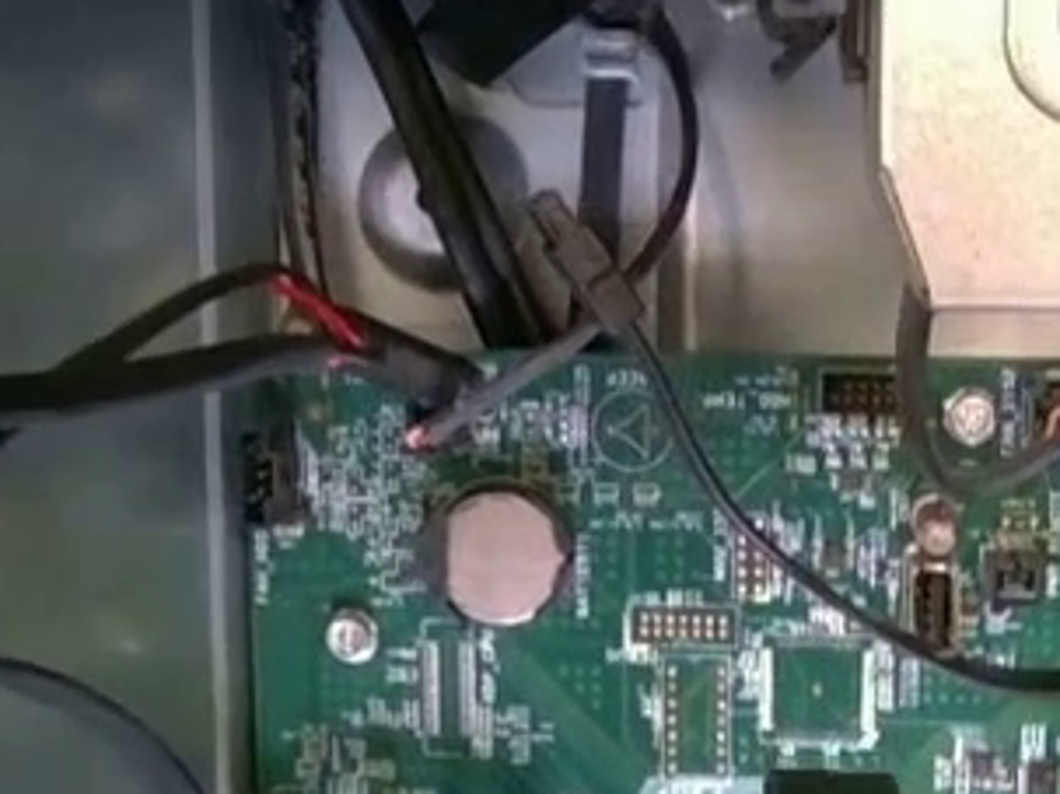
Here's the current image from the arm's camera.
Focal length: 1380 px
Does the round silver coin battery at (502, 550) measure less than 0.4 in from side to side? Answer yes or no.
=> No.
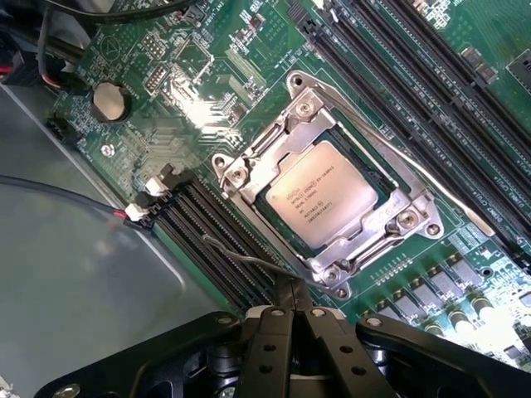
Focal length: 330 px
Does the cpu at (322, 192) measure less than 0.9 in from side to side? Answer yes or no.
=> No.
